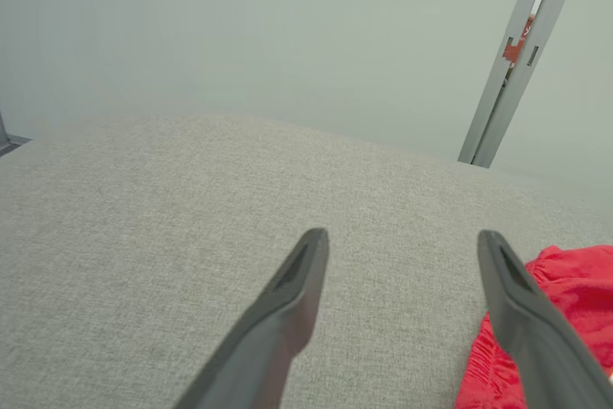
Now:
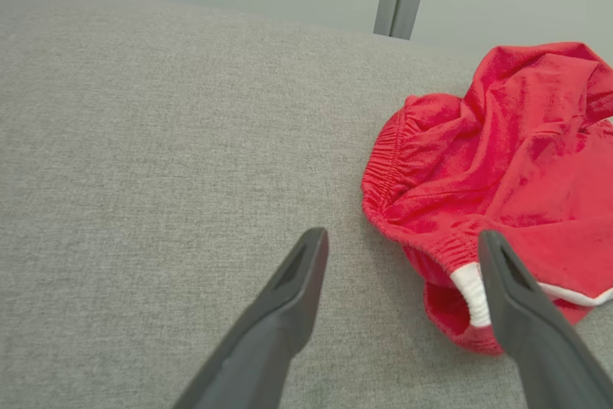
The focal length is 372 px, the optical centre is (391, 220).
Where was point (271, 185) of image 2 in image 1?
[414, 325]
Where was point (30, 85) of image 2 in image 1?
[214, 205]
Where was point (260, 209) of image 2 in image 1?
[407, 351]
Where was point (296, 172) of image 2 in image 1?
[434, 313]
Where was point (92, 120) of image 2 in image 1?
[265, 245]
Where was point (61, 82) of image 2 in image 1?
[238, 205]
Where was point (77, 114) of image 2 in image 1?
[253, 238]
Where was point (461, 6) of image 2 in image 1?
[544, 136]
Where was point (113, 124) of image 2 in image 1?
[281, 250]
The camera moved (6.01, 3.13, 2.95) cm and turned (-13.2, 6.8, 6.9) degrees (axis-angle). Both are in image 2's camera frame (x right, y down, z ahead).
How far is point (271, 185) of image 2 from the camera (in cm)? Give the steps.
In image 1: (414, 325)
Lens distortion: small
Without the rotation = (414, 325) rotated by (13.2, -6.8, -6.9) degrees = (377, 236)
Parallax in x = 377 - 271 = 106 px
Pixels from centre = 377 - 391 = -14 px
Depth = (focal length * move right - pixels from centre * move ahead) / parallax = (372 * 6.01 - (-14) * 2.95) / 106 = (2235.72 - (-41.3)) / 106 = 2277.02 / 106 = 21.5 cm
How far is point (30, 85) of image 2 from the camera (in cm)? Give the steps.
In image 1: (214, 205)
Lens distortion: too large to triangulate
Depth by eye: about 22.6 cm
